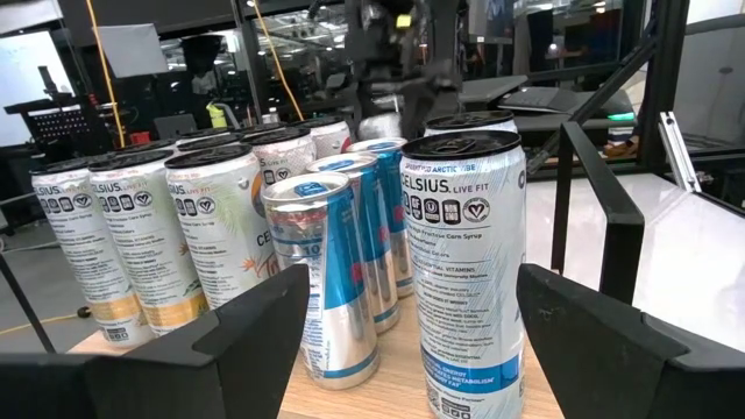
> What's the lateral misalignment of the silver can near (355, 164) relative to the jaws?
left: 0.024 m
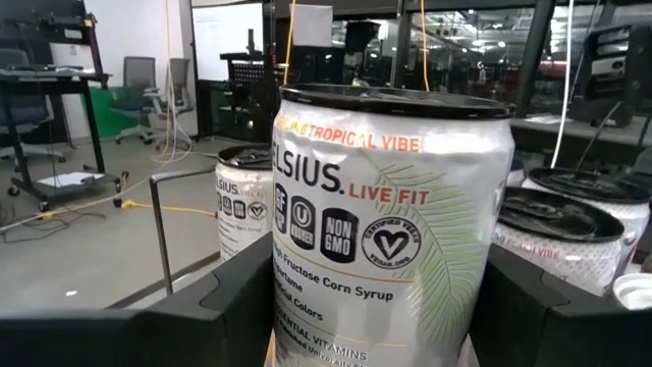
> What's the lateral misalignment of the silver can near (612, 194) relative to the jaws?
right: 0.133 m
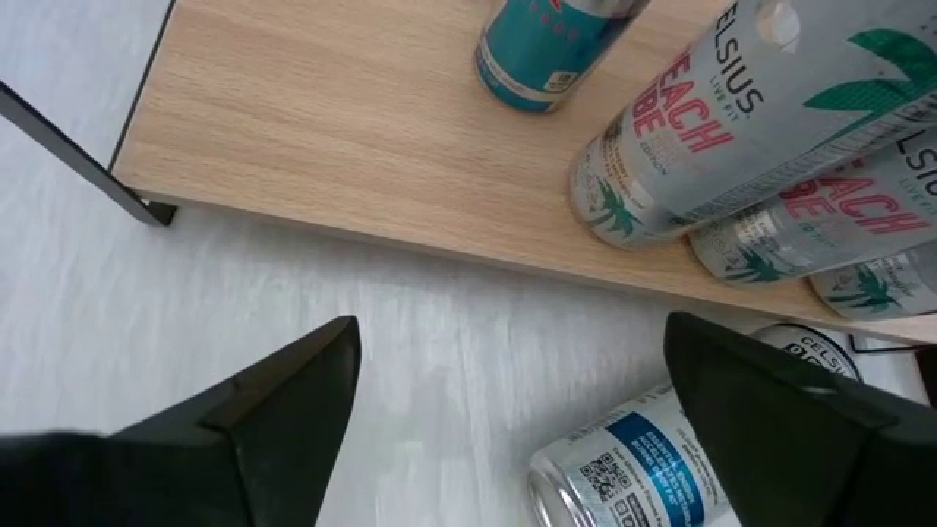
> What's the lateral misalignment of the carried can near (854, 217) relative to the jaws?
right: 0.118 m
